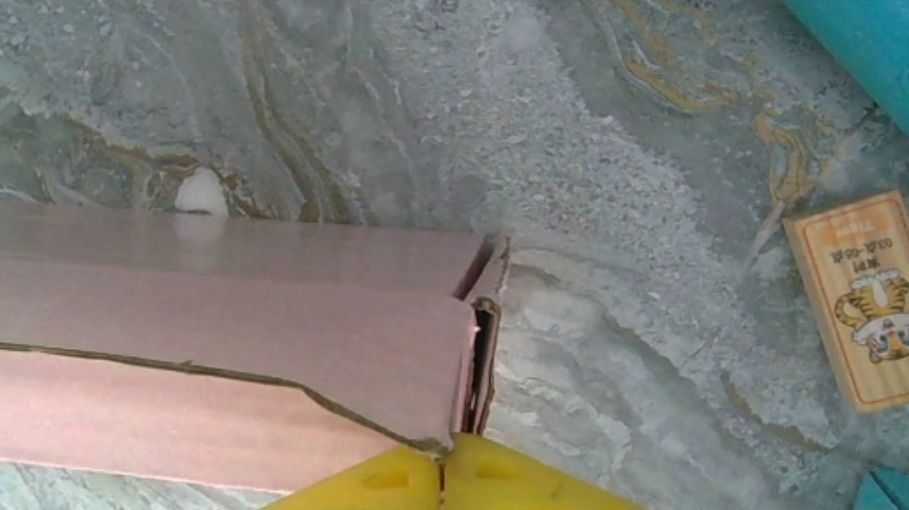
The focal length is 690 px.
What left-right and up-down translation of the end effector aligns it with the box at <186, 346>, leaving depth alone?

4.2 cm to the left; 0.3 cm up

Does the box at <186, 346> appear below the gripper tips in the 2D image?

no

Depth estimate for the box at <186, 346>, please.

11.5 cm

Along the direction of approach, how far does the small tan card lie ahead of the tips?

9.1 cm

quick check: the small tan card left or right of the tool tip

right

